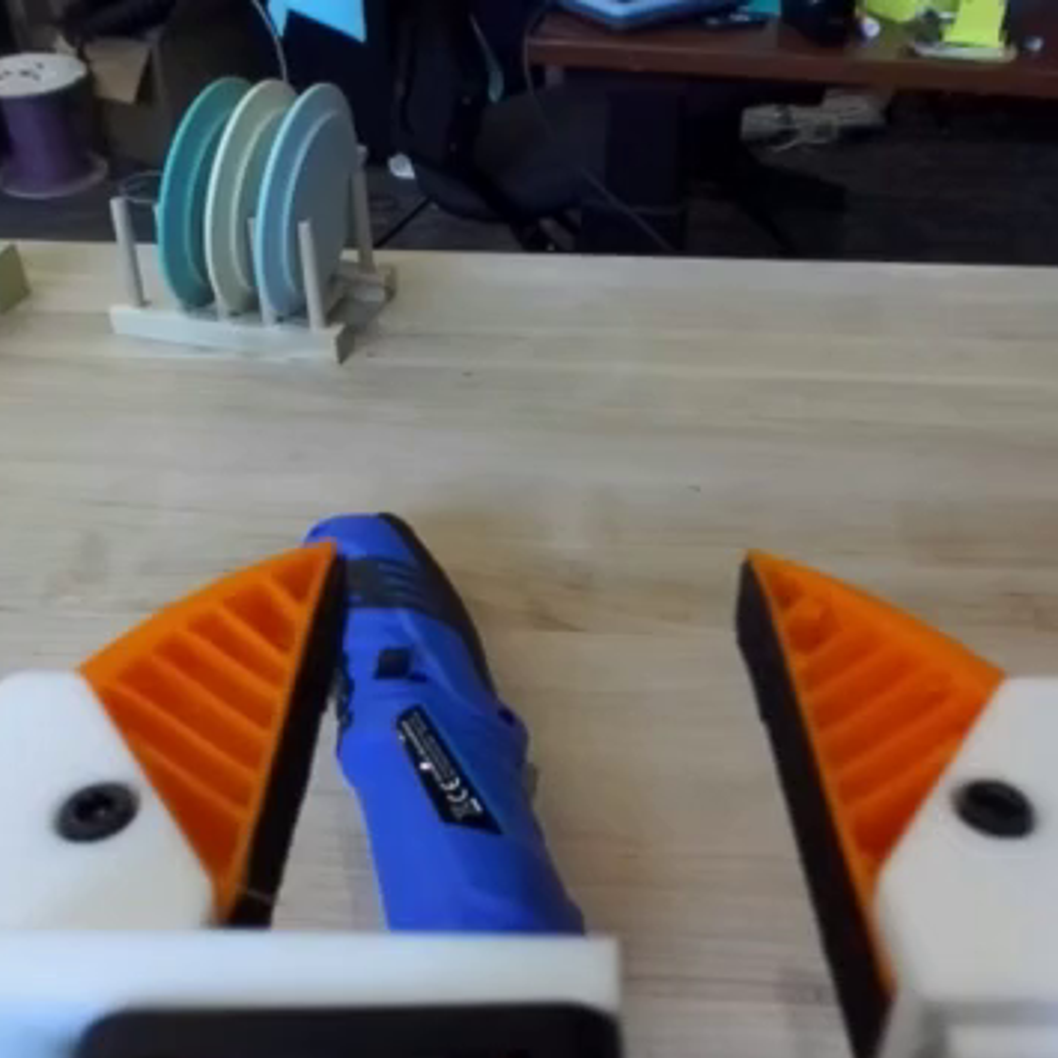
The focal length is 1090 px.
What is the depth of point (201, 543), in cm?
43.2
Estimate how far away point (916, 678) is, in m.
0.149
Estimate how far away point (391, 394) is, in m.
0.511
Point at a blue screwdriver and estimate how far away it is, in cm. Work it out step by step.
Pixel: (436, 743)
Edges: (337, 760), (509, 709)
Apparent size = √((509 - 337)² + (760 - 709)²) = 179 px
Actual size ≈ 5.3 cm
Distance = focal length × actual size / apparent size = 1090 × 5.3 / 179 = 32.3 cm
